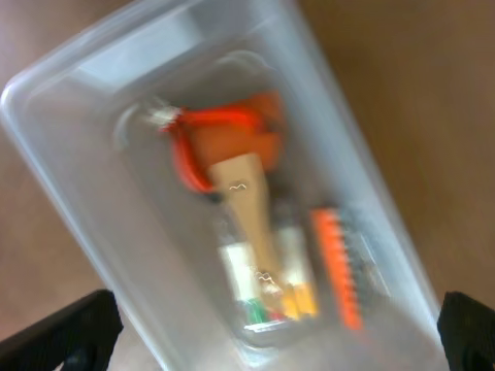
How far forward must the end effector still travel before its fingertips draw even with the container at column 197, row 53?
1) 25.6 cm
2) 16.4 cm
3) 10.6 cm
1) 25.6 cm
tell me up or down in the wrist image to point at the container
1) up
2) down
1) up
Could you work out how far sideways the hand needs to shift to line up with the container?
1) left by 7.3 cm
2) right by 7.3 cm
1) left by 7.3 cm
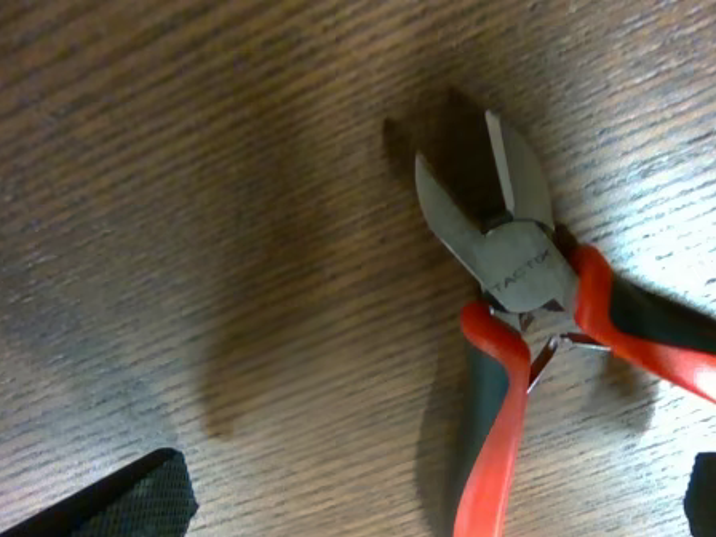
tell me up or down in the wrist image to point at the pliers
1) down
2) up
2) up
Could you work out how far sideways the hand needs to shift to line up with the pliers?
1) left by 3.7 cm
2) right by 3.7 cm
2) right by 3.7 cm
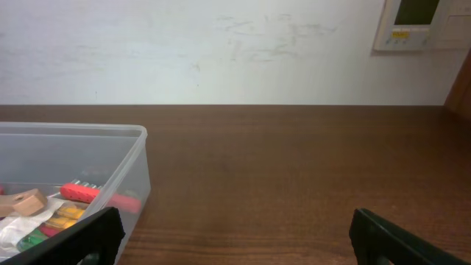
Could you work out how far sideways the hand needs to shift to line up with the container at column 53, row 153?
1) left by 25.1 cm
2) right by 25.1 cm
1) left by 25.1 cm
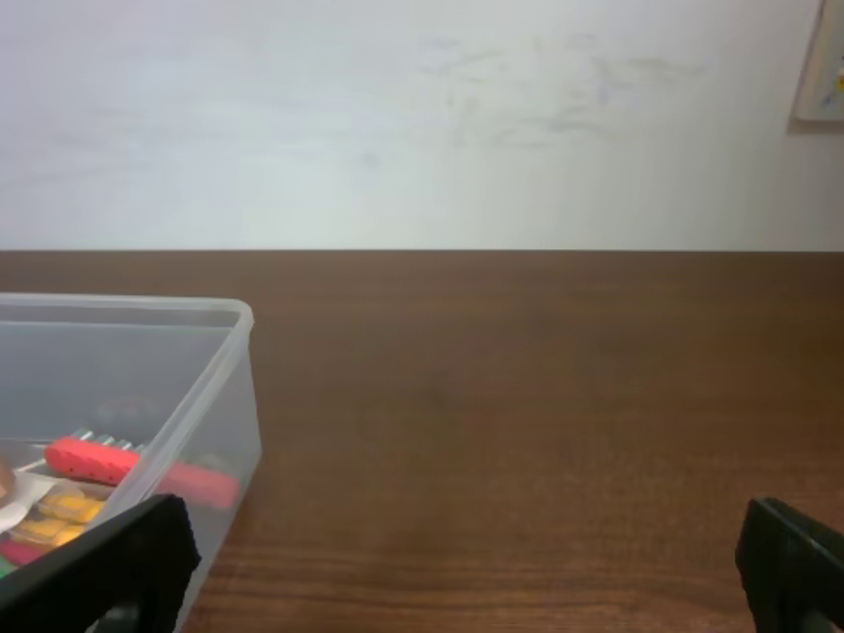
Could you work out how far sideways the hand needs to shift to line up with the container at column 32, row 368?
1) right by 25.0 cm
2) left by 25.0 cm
2) left by 25.0 cm
